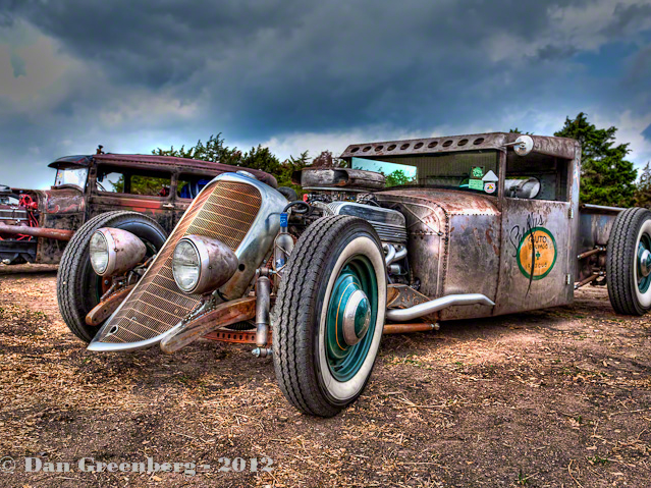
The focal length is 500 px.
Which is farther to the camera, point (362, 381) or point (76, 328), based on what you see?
point (76, 328)

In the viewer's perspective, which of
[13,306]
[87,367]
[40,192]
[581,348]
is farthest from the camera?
[40,192]

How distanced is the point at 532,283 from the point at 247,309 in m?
2.65

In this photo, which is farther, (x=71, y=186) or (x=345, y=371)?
(x=71, y=186)

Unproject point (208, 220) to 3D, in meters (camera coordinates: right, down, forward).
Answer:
(-0.70, -0.14, 3.02)

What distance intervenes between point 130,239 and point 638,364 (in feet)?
11.6

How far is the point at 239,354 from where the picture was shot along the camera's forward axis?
3505 mm

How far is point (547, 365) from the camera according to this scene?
3.39 metres

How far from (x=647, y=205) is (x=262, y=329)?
31360mm

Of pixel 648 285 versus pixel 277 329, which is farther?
pixel 648 285

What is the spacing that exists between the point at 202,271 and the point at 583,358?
281cm

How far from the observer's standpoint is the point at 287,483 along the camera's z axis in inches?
73.5

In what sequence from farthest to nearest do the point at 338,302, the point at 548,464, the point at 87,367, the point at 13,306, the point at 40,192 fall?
1. the point at 40,192
2. the point at 13,306
3. the point at 87,367
4. the point at 338,302
5. the point at 548,464

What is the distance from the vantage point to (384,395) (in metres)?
2.76

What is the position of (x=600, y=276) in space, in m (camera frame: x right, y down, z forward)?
(2.95, 0.35, 5.29)

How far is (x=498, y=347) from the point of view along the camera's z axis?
381 cm

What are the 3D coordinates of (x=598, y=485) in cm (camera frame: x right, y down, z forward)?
(104, 92, 189)

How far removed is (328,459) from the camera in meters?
2.04

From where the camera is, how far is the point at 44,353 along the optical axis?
11.2 ft

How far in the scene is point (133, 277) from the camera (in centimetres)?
334

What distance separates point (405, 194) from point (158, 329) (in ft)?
7.60

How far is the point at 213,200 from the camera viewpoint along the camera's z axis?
10.1 feet

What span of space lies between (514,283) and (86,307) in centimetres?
322
